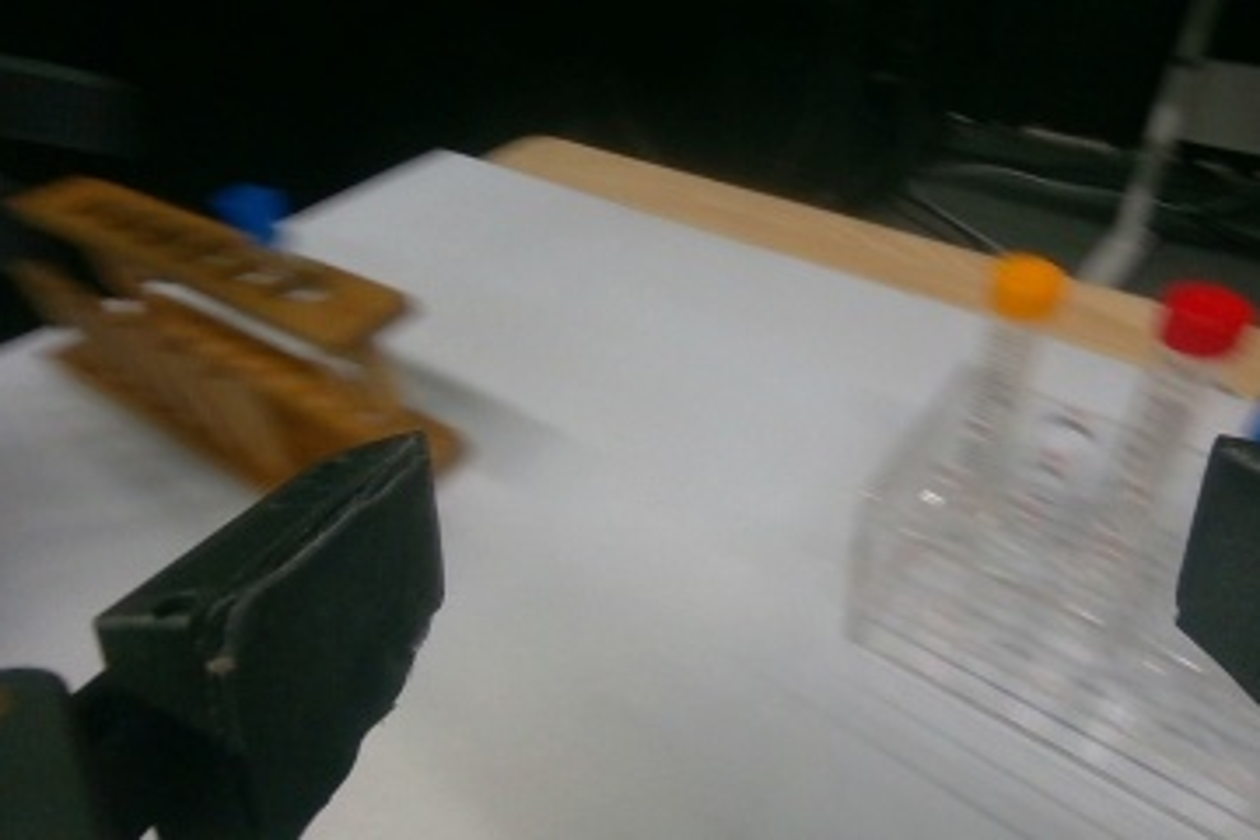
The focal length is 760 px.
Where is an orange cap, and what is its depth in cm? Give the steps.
Pixel: (1027, 288)
Opposite edges: (992, 287), (1065, 287)
Span in pixels = 1065 - 992 = 73 px
True span ≈ 2.0 cm
Depth = focal length * true span / span in pixels = 760 * 2.0 / 73 = 20.8 cm
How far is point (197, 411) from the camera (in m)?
0.332
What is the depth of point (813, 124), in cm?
151.7
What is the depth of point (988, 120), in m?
2.132
